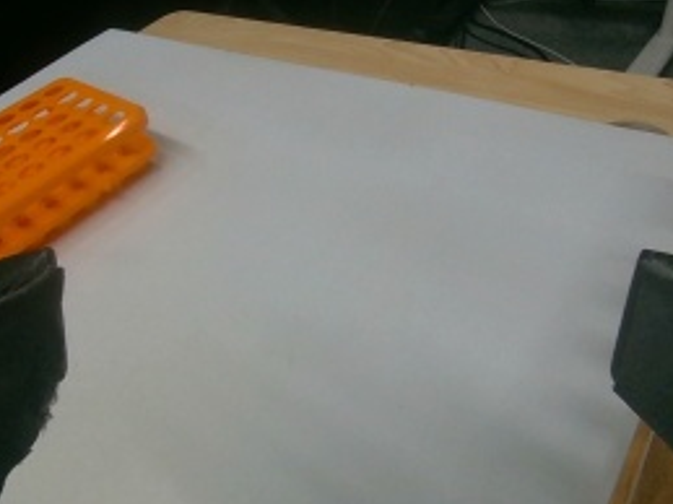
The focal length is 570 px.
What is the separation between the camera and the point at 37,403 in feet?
0.242

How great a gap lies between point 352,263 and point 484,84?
0.230 meters

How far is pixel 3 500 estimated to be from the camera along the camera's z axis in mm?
245

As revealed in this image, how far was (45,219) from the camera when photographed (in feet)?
1.171

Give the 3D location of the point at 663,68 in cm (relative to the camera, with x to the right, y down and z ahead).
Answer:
(80.7, -45.6, 146.9)

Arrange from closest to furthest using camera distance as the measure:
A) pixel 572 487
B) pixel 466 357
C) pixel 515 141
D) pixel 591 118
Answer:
pixel 572 487, pixel 466 357, pixel 515 141, pixel 591 118

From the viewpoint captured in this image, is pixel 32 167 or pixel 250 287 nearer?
pixel 250 287

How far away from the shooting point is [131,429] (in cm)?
26.3

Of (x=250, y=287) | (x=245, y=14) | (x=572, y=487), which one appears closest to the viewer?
(x=572, y=487)

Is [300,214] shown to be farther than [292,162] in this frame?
No

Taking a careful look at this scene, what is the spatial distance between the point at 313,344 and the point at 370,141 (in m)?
0.170

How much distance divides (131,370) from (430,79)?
0.339m

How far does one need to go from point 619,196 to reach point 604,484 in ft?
0.546

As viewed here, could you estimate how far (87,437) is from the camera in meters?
0.262

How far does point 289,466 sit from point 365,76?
1.061ft

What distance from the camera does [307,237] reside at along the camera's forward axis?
33.8 cm

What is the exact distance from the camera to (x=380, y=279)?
0.308m

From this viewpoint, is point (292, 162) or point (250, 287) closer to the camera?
point (250, 287)

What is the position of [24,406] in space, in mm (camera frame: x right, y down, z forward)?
(-41, 20, 71)

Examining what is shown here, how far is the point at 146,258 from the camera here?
345 mm

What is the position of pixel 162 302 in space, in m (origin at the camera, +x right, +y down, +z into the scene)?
(-0.100, 0.029, 0.318)

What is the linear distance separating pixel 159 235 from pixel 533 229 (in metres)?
0.225

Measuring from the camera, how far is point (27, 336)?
7.1 centimetres
